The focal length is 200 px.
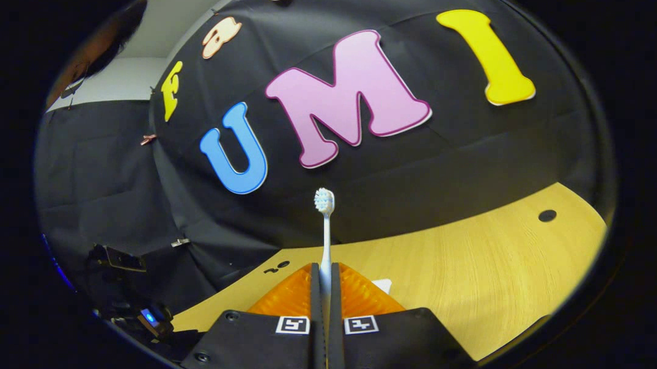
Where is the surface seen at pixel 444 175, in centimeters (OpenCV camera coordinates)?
(26.8, -2.1, 39.9)

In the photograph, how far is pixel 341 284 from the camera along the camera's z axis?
0.355ft

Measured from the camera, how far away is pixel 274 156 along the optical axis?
56.0cm

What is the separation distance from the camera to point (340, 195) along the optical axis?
1.758 ft

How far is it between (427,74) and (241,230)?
36.38 inches

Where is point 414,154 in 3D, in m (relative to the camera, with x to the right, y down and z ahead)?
(0.192, -0.074, 0.409)

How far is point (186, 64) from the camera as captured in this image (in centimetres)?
57.3

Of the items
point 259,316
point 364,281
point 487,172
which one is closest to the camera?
point 259,316

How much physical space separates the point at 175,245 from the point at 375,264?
3.171 ft

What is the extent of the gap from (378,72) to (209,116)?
61.4 centimetres

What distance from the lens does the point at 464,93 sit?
30.2 centimetres

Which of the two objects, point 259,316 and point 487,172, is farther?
point 487,172

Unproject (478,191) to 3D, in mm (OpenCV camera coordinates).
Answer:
(362, 22, 375)

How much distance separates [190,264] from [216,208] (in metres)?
0.440

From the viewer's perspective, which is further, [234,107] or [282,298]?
[234,107]

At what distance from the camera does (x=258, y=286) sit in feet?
1.833

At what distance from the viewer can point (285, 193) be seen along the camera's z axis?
0.609m

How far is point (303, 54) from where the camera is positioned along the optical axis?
1.330 feet

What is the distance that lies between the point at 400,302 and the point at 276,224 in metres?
0.542

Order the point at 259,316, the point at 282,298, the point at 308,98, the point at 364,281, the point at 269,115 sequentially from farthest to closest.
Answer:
the point at 269,115 > the point at 308,98 > the point at 364,281 > the point at 282,298 > the point at 259,316

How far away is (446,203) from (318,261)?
431 mm

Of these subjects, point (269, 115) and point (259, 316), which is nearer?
point (259, 316)

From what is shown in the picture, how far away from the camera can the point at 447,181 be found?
0.401 metres
